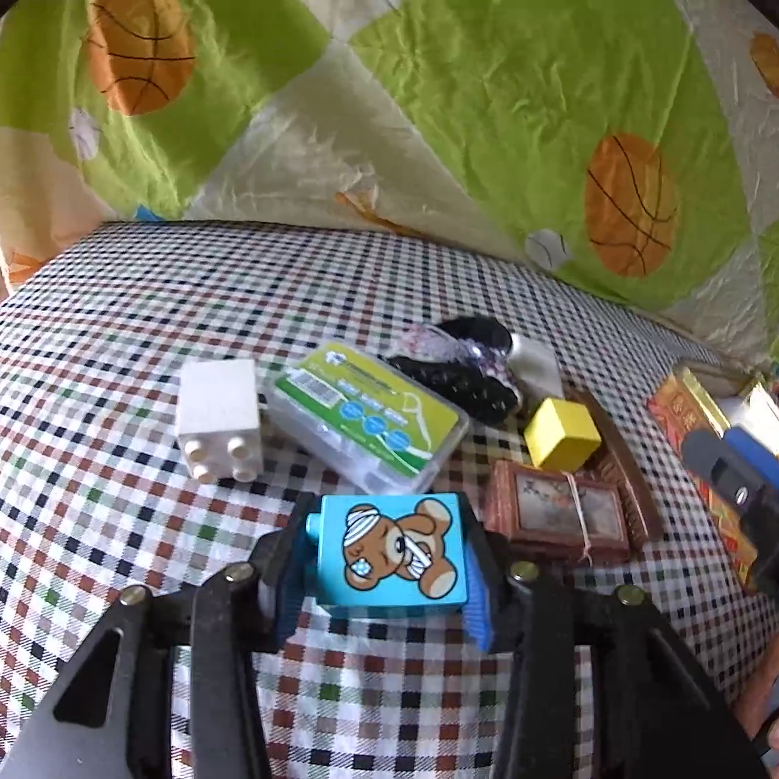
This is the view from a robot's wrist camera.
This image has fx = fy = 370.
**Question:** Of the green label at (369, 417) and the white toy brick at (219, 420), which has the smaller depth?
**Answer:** It looks like the white toy brick is nearer.

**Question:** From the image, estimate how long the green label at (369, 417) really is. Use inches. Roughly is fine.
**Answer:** I'd say 3 inches.

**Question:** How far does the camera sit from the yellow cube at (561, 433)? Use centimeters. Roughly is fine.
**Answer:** 16 centimeters, roughly.

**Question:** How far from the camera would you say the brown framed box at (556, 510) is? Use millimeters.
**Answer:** 143 millimeters or so.

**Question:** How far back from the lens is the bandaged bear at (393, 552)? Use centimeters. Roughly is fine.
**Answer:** 9 centimeters from the camera.

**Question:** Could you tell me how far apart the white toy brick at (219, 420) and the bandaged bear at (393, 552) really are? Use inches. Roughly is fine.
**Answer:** Roughly 3 inches.

